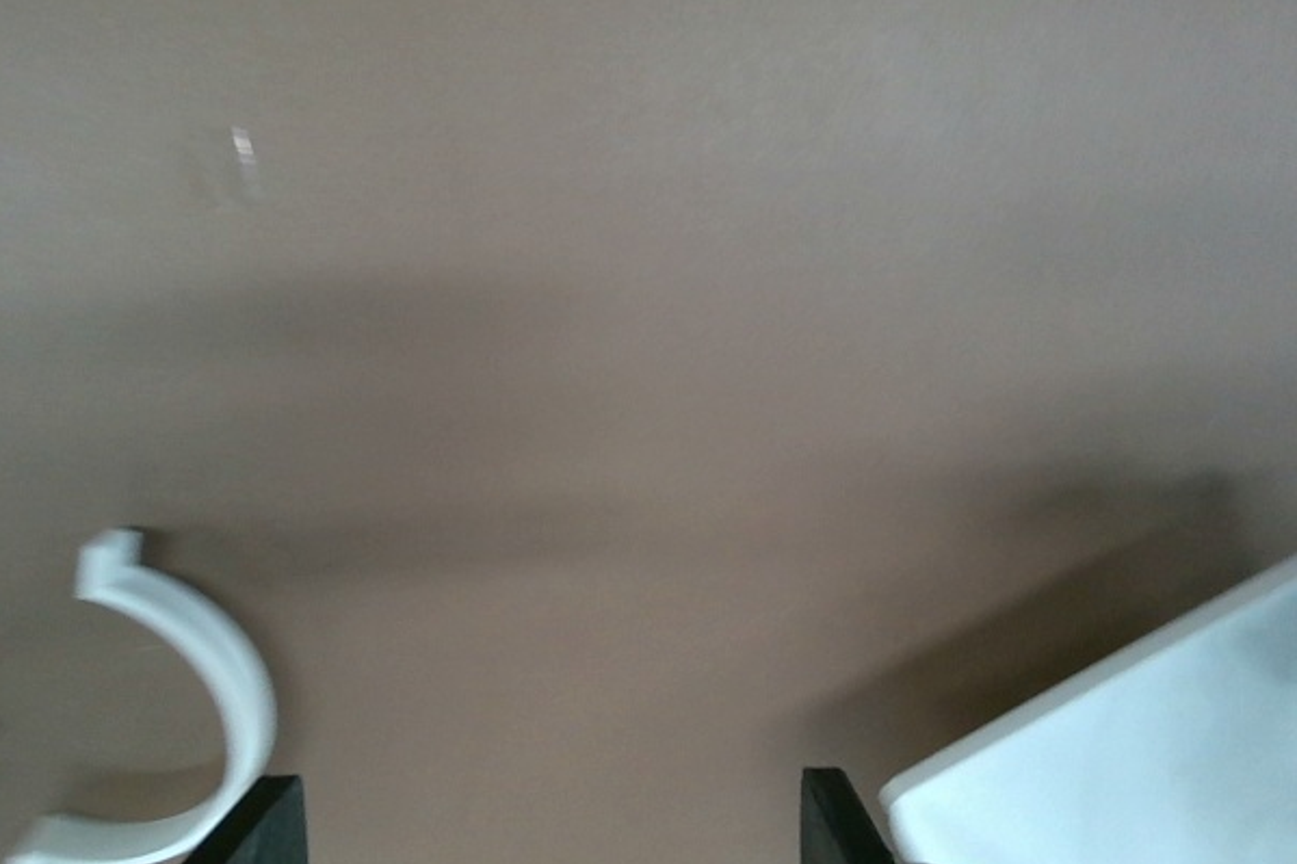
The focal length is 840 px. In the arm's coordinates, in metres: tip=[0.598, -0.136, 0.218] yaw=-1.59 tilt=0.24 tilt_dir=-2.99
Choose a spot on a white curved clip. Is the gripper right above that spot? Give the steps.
White curved clip: pixel (63, 843)
Spot straight below the gripper: (565, 449)
Gap right in the picture ≈ -0.260 m
Gap up in the picture ≈ -0.194 m
Picture right, in the arm's axes = (cos(yaw), sin(yaw)) = (cos(-1.59), sin(-1.59)) = (-0.019, -1.000)
Picture up, in the arm's axes = (-sin(yaw), cos(yaw)) = (1.000, -0.019)
Move = gap right · picture right + gap up · picture up = -0.260 · (-0.019, -1.000) + (-0.194) · (1.000, -0.019) = (-0.189, 0.264) m
Goal = tip + move = (0.598, -0.136) + (-0.189, 0.264) = (0.409, 0.128) m
Length of the move = √((-0.189)² + 0.264²) = 0.325 m
Lined up (within 0.02 m)? 0.325 ≥ 0.02, so no
